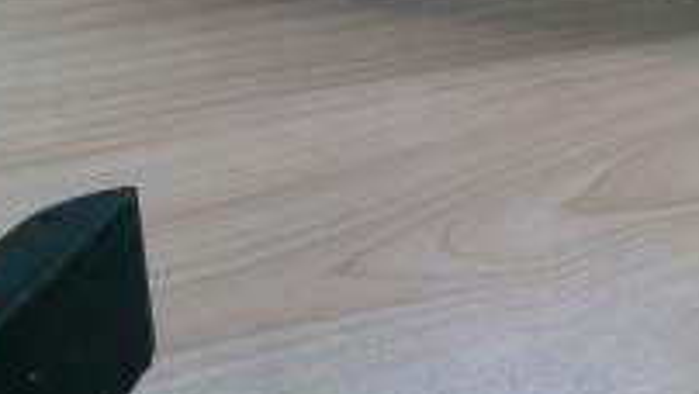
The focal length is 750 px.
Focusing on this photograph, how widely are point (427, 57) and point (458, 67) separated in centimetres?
1.0

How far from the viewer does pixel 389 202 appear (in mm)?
191

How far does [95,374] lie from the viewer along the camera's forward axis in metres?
0.083

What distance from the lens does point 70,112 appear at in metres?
0.203

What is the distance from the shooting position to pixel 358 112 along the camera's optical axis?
21.2 centimetres

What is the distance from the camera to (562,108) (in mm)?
219

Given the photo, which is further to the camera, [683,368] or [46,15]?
[46,15]

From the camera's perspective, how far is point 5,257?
0.256 feet

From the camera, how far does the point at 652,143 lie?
0.213m

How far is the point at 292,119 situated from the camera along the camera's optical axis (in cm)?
20.8

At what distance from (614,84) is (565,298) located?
0.084 metres

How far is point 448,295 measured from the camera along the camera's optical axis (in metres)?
0.175

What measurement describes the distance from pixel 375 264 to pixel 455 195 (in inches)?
1.22

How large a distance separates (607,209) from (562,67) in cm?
5.7

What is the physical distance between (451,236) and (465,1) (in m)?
0.100

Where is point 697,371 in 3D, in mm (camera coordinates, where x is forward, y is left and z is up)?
(167, -80, -40)

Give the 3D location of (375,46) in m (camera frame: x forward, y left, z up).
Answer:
(0.230, -0.008, 0.046)

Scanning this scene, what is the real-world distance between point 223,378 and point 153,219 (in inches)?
1.79

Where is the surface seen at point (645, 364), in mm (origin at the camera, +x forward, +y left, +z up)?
(167, -67, -38)

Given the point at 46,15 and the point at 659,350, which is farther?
the point at 46,15
